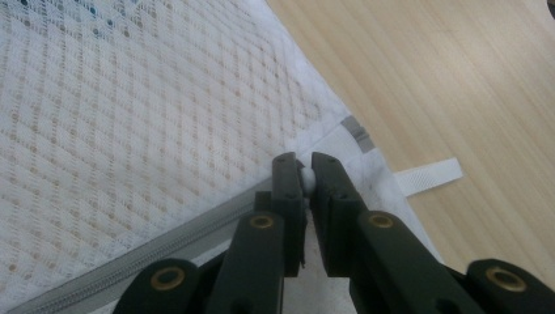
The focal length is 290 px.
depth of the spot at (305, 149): 127 mm.
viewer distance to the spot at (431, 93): 153 mm.
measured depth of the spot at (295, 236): 73 mm.
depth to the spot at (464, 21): 171 mm.
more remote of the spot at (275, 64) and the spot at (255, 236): The spot at (275, 64).
